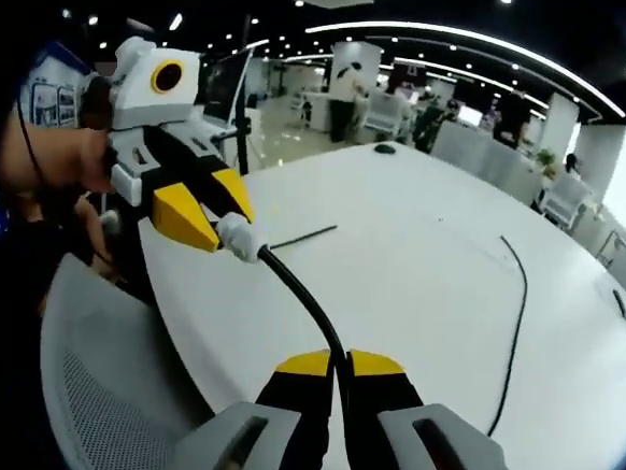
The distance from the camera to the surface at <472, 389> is 19.2 cm.
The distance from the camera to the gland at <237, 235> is 11.7 cm.
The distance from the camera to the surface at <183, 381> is 21.6 cm.
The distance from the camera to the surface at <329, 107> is 358.4 cm.
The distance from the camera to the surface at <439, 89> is 366.8 cm.
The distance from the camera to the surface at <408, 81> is 275.2 cm.
